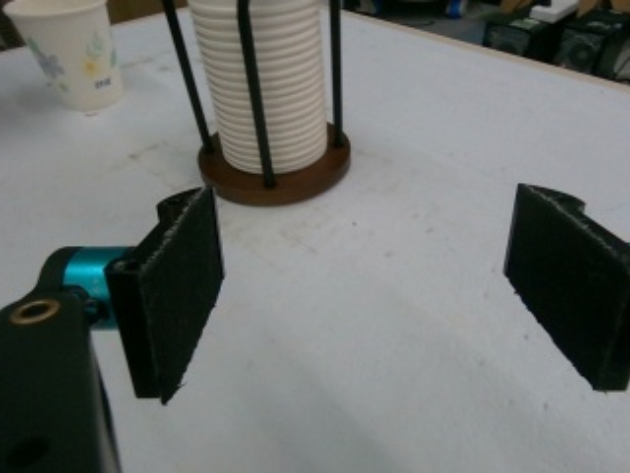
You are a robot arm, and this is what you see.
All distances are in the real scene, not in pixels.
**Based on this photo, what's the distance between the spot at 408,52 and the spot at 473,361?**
Around 380 mm, point to point.

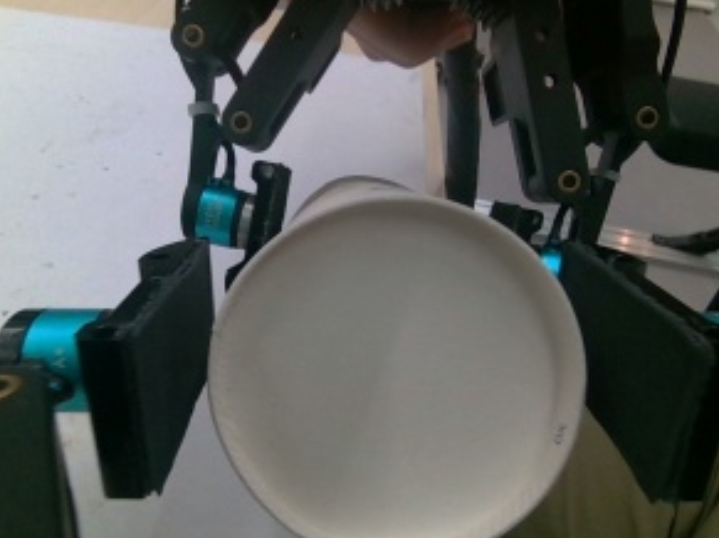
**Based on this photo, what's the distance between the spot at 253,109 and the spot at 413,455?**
Around 88 mm, point to point.

